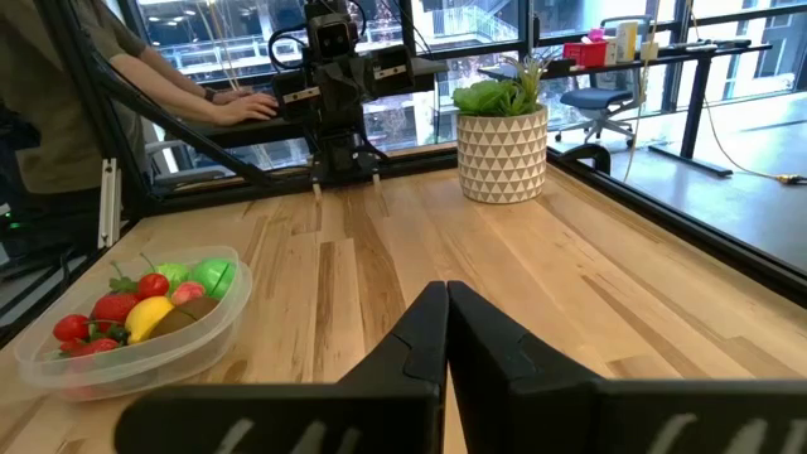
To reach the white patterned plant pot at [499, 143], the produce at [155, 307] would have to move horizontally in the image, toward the right.
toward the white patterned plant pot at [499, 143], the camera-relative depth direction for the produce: farther
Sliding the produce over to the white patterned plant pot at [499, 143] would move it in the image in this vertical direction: up.
